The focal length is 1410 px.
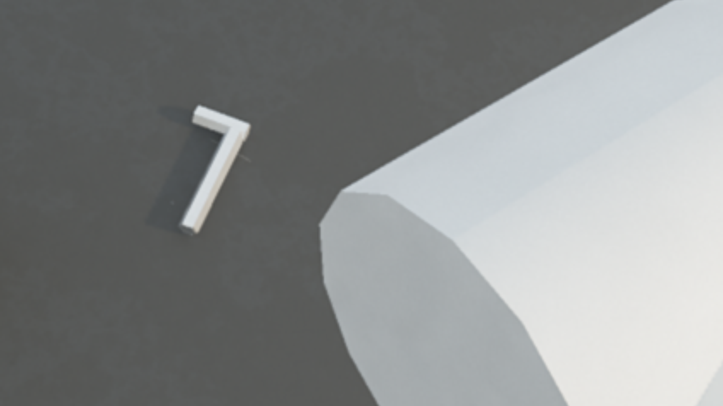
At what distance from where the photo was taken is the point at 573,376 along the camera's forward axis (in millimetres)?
271

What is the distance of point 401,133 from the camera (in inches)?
28.04

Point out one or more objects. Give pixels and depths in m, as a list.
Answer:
- hex key (215, 168): 0.679 m

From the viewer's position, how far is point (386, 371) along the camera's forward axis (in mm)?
341

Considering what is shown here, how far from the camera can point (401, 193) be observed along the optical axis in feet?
0.96
